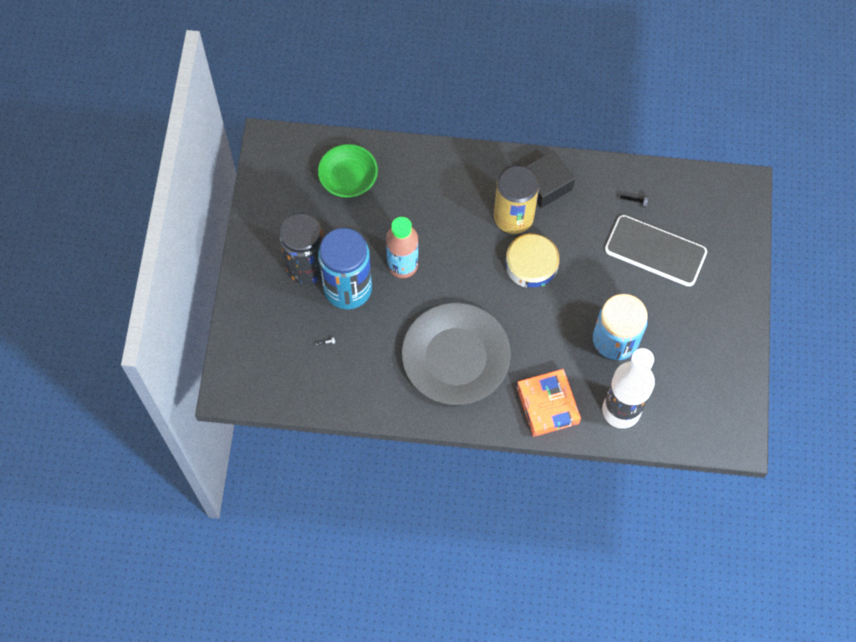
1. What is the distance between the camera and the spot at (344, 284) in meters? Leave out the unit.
2.18
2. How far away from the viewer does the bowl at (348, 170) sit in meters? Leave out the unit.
2.36
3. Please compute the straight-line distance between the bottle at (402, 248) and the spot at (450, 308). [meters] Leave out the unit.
0.13
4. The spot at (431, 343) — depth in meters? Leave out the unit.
2.25
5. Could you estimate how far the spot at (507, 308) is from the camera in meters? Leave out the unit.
2.28
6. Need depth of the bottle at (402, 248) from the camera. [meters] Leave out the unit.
2.20
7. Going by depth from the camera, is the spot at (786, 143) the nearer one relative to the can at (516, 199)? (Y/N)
N
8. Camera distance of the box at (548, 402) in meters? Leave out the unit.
2.19
